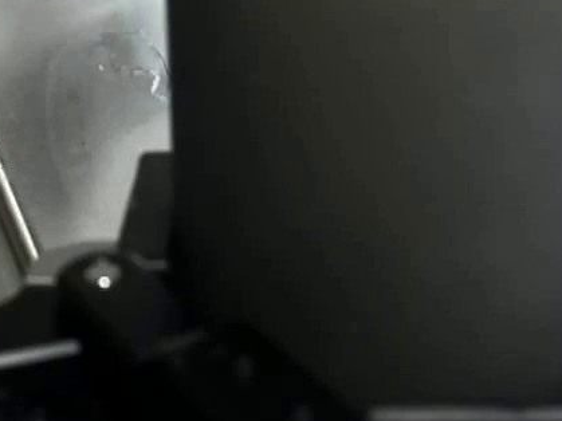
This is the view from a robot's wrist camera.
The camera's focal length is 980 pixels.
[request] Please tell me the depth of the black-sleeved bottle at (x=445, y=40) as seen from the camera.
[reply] It's 0.105 meters away.
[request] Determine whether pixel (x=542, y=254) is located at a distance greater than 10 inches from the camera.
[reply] Nope
